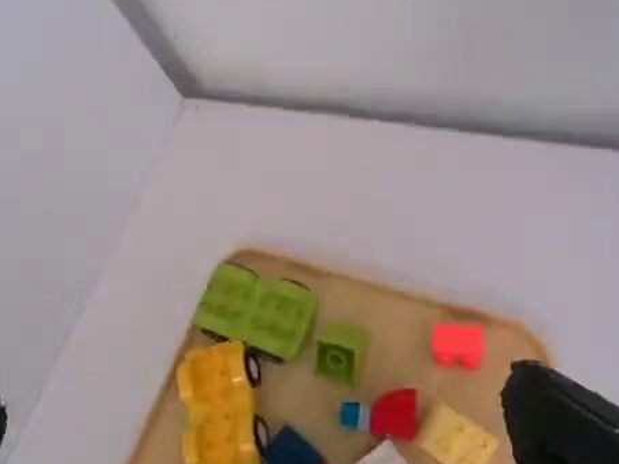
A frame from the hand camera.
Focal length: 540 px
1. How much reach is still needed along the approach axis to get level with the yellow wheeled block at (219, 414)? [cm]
21.6 cm
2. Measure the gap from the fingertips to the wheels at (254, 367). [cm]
33.6 cm
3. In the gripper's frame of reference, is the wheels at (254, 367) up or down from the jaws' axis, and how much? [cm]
Down by 22.9 cm
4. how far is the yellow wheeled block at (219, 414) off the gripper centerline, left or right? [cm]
Left by 2.4 cm
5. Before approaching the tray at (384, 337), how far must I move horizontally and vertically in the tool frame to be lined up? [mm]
Right by 100 mm / down by 200 mm
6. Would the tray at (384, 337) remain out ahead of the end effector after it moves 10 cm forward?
Yes
